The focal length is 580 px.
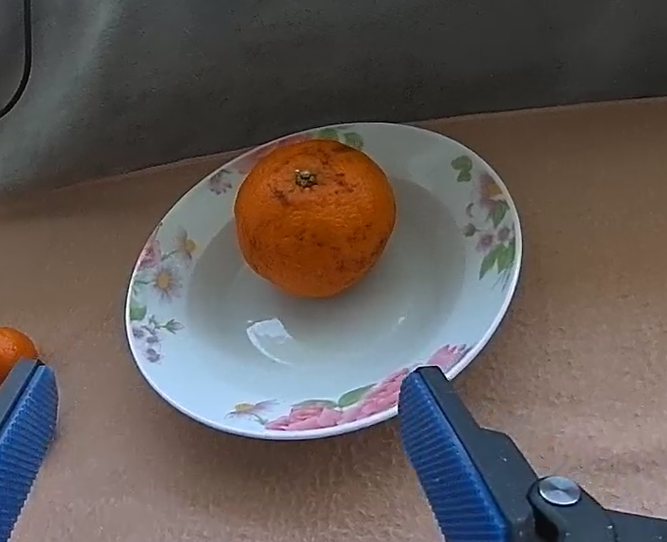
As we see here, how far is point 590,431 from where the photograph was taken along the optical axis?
19.9cm

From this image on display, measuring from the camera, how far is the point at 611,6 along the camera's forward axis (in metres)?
0.247

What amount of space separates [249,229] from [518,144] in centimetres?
15.2

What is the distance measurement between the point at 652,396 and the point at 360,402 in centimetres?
11.7

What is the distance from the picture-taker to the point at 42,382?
0.336 ft

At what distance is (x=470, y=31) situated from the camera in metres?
0.270

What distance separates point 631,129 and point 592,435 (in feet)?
0.562

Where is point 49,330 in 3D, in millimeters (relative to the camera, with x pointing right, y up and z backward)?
(-161, -37, -303)

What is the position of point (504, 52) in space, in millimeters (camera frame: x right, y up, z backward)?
(92, 110, -278)

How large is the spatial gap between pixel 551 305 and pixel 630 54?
147 millimetres

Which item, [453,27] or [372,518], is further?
[453,27]

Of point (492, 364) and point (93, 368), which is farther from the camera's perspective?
point (93, 368)

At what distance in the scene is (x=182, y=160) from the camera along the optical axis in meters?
0.350

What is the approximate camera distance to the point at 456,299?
235 mm

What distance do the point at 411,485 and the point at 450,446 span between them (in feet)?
0.397

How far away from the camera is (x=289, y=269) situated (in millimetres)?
245

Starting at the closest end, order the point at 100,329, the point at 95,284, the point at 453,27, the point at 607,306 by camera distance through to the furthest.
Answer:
the point at 607,306
the point at 453,27
the point at 100,329
the point at 95,284

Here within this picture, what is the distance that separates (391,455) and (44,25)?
291 millimetres

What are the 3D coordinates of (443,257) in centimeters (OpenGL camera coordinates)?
(4.9, 0.5, -25.7)

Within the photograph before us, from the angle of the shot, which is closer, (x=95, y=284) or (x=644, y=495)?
(x=644, y=495)

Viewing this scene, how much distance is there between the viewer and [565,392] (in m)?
0.213

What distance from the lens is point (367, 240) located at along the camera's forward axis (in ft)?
0.808

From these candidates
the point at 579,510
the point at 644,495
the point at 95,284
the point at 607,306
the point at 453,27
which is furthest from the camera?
the point at 95,284
